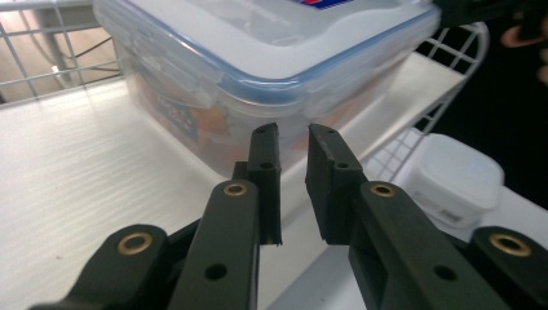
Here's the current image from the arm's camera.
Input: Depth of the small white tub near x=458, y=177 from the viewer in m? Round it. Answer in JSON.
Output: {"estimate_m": 0.39}
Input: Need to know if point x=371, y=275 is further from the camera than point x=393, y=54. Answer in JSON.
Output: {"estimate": false}
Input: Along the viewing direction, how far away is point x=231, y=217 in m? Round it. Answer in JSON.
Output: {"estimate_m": 0.06}
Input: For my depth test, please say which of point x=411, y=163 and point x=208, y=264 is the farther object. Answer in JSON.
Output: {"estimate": "point x=411, y=163"}
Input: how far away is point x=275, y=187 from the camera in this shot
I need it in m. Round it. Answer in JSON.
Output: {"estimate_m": 0.08}
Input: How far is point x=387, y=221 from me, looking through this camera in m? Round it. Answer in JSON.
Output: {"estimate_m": 0.06}
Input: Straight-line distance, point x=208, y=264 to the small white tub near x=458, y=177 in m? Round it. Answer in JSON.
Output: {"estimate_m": 0.43}
